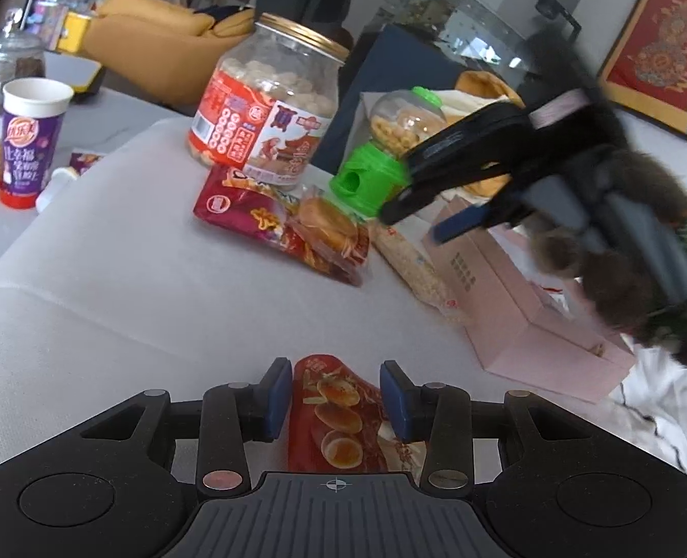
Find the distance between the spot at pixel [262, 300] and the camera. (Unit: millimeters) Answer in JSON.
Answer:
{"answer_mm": 207}
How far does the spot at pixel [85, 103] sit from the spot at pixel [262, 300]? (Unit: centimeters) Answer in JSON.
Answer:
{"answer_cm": 66.4}
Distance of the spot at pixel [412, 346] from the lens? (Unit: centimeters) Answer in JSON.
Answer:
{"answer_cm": 24.8}
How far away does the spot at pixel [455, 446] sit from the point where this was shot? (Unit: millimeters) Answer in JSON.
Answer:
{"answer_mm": 71}
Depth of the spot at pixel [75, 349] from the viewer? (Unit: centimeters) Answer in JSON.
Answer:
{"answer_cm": 12.1}
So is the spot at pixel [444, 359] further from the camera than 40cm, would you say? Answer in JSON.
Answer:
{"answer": false}
